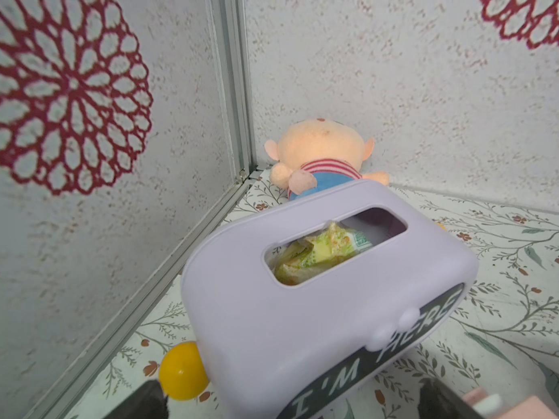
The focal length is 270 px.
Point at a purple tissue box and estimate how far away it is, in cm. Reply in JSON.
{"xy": [308, 301], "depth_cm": 13.2}
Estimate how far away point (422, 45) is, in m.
0.334
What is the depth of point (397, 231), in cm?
17.3
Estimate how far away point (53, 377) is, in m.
0.250
